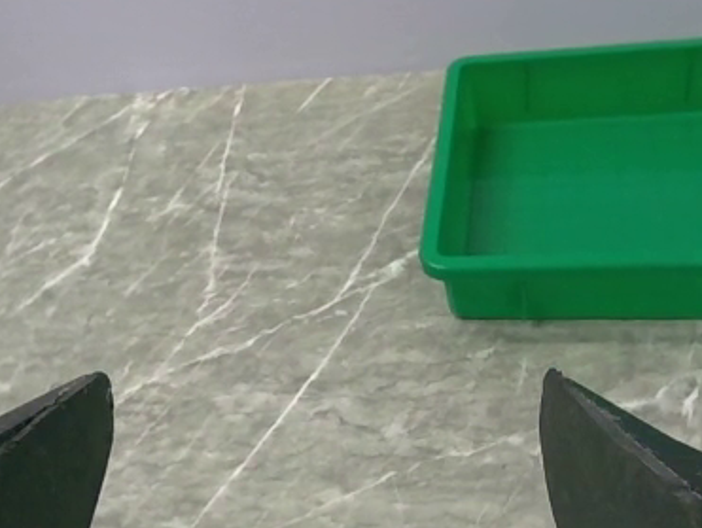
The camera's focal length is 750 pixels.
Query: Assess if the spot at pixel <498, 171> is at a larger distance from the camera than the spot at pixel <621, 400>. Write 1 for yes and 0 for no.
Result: 1
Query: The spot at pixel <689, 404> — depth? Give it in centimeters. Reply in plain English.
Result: Around 42.0 centimeters.
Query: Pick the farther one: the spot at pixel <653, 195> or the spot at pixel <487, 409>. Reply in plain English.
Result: That's the spot at pixel <653, 195>.
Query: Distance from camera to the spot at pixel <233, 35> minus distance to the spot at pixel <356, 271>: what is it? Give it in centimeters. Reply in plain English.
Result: It's 20.4 centimeters deeper.
